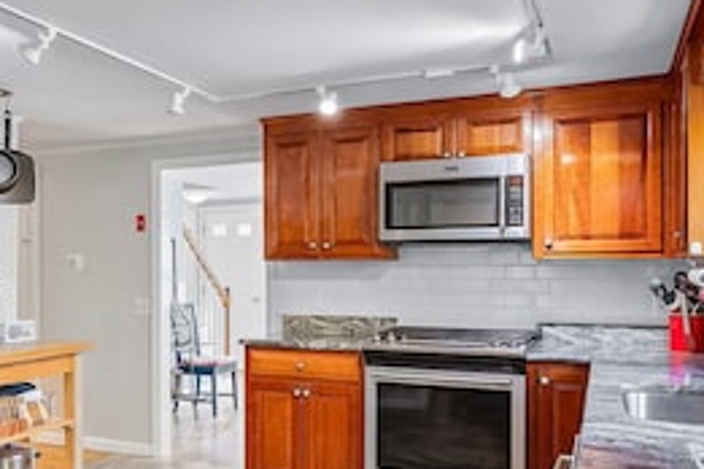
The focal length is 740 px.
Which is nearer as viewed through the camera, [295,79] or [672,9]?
[672,9]

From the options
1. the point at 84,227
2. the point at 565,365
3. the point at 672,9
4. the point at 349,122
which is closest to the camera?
the point at 672,9

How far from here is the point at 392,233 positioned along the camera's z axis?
416 cm

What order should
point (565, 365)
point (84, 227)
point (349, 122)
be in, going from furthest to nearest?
point (84, 227) > point (349, 122) > point (565, 365)

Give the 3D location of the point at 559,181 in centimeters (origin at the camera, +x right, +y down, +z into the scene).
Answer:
(102, -26, 399)

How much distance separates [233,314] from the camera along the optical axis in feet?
28.8

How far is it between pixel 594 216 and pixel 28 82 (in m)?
2.92

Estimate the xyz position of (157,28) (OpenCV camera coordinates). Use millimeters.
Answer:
(-779, -804, 2876)

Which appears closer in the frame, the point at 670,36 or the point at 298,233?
the point at 670,36

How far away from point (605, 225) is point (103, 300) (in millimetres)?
3340

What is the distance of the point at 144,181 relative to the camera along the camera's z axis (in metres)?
5.10

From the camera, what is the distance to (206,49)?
10.4 feet

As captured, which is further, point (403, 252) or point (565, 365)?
point (403, 252)

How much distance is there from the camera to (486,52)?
3370 millimetres

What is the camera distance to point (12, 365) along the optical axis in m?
3.34

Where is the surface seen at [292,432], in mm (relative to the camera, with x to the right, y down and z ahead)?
(-355, 1117, 4078)

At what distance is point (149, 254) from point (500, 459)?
275 cm

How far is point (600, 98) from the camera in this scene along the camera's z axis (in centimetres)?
396

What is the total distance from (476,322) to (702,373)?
1.49 metres

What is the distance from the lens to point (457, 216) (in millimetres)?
4054

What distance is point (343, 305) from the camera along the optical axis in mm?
4681

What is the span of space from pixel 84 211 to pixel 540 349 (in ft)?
10.9

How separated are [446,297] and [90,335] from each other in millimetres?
2592
